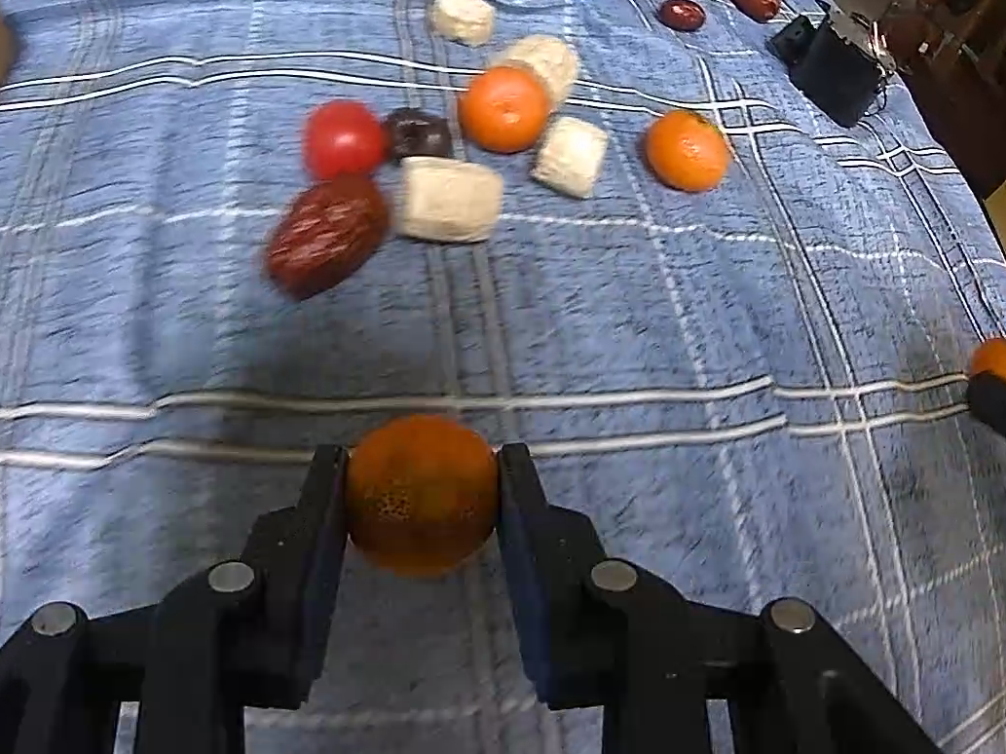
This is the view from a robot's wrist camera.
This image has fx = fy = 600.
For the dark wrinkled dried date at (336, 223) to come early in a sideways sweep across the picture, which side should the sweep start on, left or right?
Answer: Left.
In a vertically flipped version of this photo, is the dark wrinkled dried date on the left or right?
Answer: Left.
